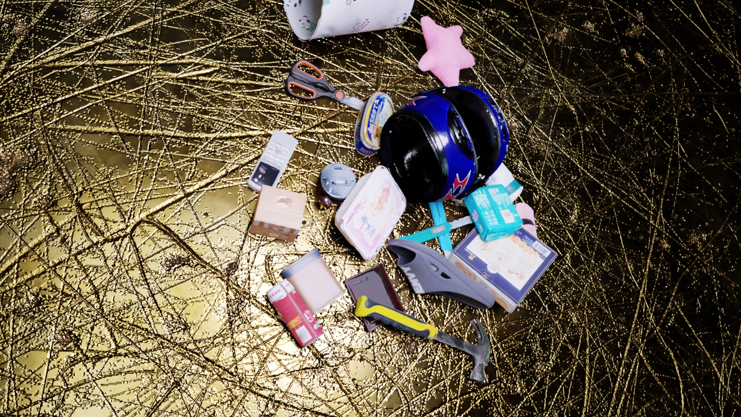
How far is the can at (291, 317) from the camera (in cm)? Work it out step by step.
Edge pixels: (275, 284), (313, 341)
True size ≈ 13.5 cm
Size in pixels = √((313 - 275)² + (341 - 284)²) = 69 px
Focal length ≈ 530 px
Depth = focal length × true size / size in pixels = 530 × 13.5 / 69 = 103.7 cm
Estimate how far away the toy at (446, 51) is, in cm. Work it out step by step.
Edge pixels: (450, 26), (450, 86)
True size ≈ 15.4 cm
Size in pixels = 86 - 26 = 60 px
Depth = focal length × true size / size in pixels = 530 × 15.4 / 60 = 136.0 cm
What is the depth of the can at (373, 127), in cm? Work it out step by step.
Edge pixels: (383, 93), (360, 154)
True size ≈ 15.2 cm
Size in pixels = √((383 - 360)² + (154 - 93)²) = 65 px
Depth = focal length × true size / size in pixels = 530 × 15.2 / 65 = 123.9 cm
